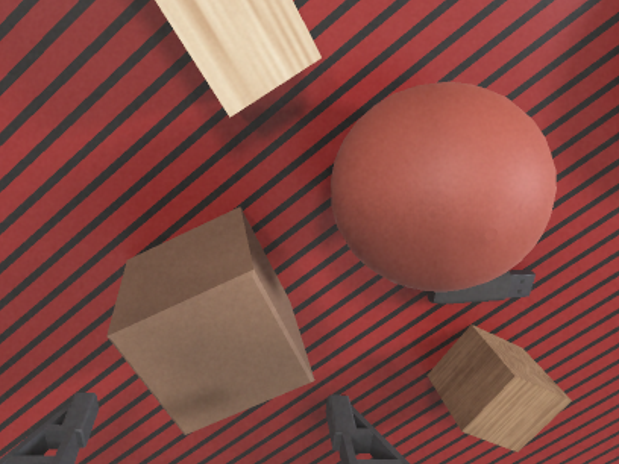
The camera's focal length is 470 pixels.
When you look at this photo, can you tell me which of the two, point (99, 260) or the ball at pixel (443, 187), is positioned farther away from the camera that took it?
I'd go with point (99, 260).
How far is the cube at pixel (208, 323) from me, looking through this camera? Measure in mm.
Close to 145 mm.
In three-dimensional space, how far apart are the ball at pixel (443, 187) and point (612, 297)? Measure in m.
My estimate is 0.168 m.
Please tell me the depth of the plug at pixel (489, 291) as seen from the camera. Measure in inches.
It's roughly 8.6 in from the lens.
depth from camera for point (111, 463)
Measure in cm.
Approximately 23.1 cm.
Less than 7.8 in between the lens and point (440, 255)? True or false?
True.
